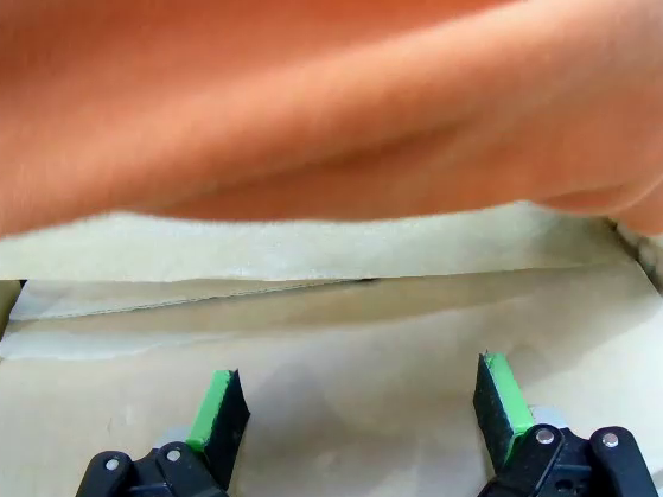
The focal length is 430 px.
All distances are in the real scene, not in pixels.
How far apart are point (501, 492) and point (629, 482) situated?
36mm

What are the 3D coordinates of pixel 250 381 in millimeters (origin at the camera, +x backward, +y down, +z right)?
(-264, 85, -51)

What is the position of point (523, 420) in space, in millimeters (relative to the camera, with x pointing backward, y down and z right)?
(-121, 55, 62)

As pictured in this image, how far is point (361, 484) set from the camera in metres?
0.21

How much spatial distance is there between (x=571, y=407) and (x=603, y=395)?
0.03 meters

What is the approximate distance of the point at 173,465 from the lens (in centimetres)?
10.8

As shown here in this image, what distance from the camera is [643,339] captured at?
0.26m

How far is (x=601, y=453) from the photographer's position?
0.306 ft

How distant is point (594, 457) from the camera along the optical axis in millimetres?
95

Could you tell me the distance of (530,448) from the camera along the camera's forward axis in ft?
0.34

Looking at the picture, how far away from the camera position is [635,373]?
239mm

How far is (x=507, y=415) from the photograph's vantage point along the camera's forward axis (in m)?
0.13
